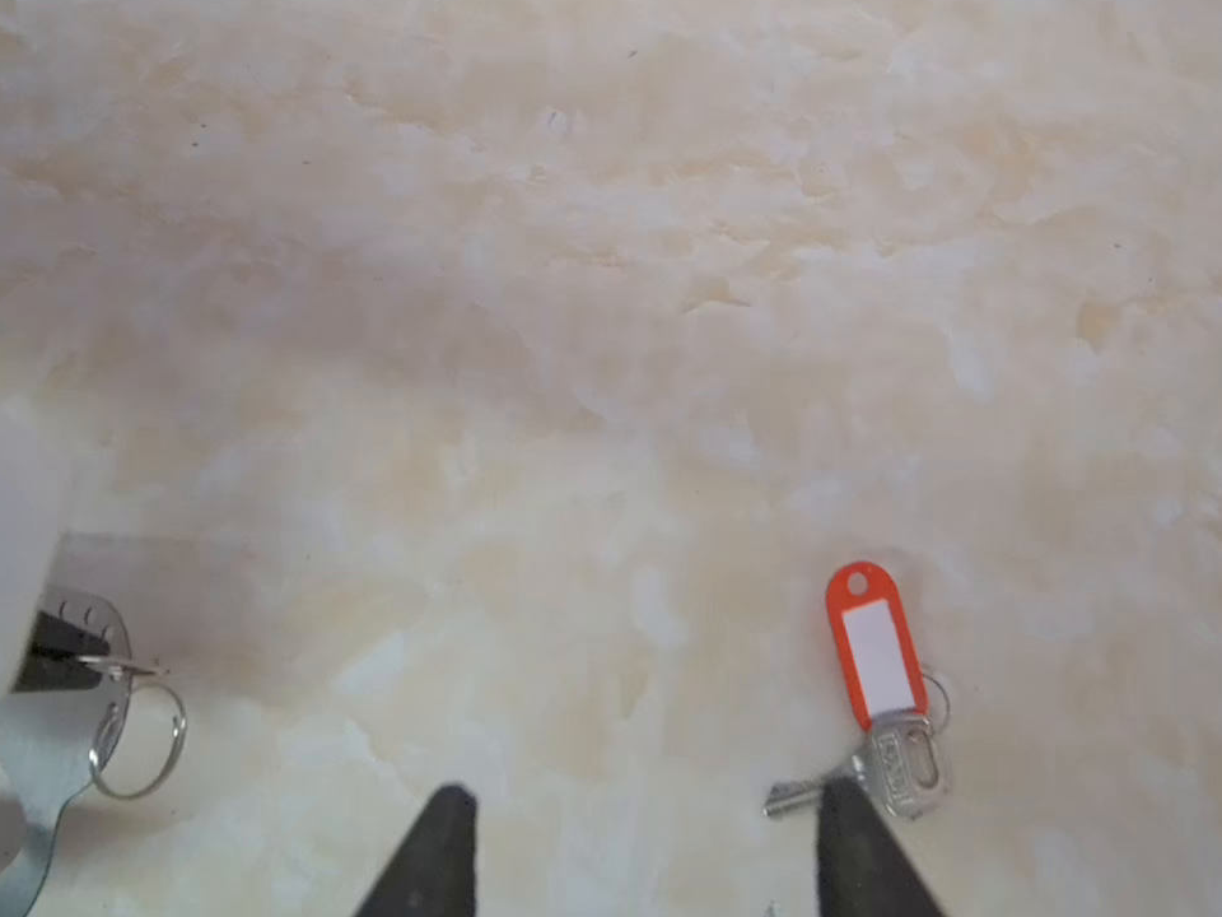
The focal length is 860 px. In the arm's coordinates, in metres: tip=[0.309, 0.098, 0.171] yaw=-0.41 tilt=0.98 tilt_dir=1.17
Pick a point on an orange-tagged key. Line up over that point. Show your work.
Orange-tagged key: at (864, 600)
Going straight down, the gripper lands at: (643, 847)
Offset right in the picture ~ 0.066 m
Offset up in the picture ~ 0.059 m
Picture right, in the arm's axes = (cos(yaw), sin(yaw)) = (cos(-0.41), sin(-0.41)) = (0.917, -0.399)
Picture up, in the arm's axes = (-sin(yaw), cos(yaw)) = (0.399, 0.917)
Move = offset right * picture right + offset up * picture up = 0.066 * (0.917, -0.399) + 0.059 * (0.399, 0.917) = (0.084, 0.028) m
Goal = tip + move = (0.309, 0.098) + (0.084, 0.028) = (0.393, 0.126) m
Length of the move = sqrt(0.084**2 + 0.028**2) = 0.089 m
Lined up to begin with (within 0.02 m)? 0.089 >= 0.02, so no
